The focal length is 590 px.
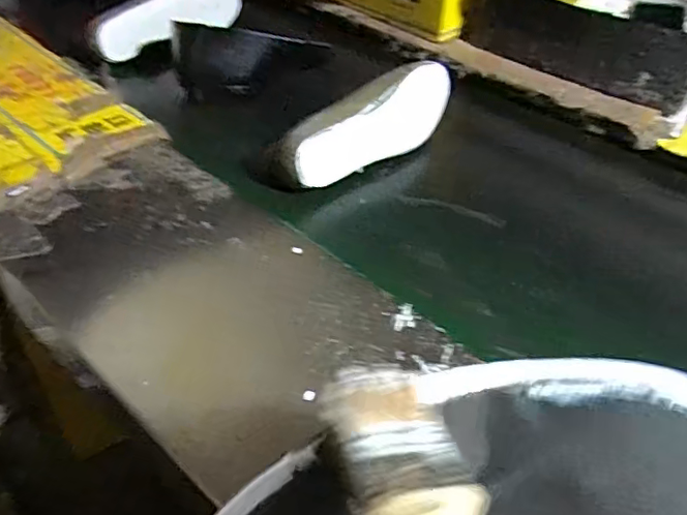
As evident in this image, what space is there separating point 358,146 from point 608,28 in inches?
15.62

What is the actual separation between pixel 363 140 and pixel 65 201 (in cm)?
31.3

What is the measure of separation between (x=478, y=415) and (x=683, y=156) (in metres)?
0.624

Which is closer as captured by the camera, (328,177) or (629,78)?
(328,177)

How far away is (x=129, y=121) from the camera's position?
0.673 meters

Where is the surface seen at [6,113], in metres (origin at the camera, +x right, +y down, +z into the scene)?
(-0.375, -0.161, 0.658)

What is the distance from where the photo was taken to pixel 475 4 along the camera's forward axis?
0.906m

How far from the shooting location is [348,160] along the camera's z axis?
0.652m

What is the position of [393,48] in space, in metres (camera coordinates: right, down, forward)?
(0.078, -0.326, 0.917)

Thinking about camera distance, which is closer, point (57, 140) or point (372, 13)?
point (57, 140)

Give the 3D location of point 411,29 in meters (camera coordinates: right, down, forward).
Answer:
(0.105, -0.354, 0.916)

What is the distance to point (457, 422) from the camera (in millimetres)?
246

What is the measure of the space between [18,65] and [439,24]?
58.5cm

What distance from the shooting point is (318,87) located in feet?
2.975

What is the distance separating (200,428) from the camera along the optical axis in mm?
385

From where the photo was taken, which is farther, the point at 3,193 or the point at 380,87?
the point at 380,87

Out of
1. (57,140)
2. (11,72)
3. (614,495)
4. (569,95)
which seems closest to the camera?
(614,495)

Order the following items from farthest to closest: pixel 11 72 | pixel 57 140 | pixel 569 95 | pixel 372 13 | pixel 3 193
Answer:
pixel 372 13 → pixel 569 95 → pixel 11 72 → pixel 57 140 → pixel 3 193

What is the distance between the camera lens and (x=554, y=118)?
809mm

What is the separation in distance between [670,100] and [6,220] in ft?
2.569

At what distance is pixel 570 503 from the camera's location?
0.239 meters

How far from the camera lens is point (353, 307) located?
1.663 ft

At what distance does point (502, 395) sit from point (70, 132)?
57.1 centimetres
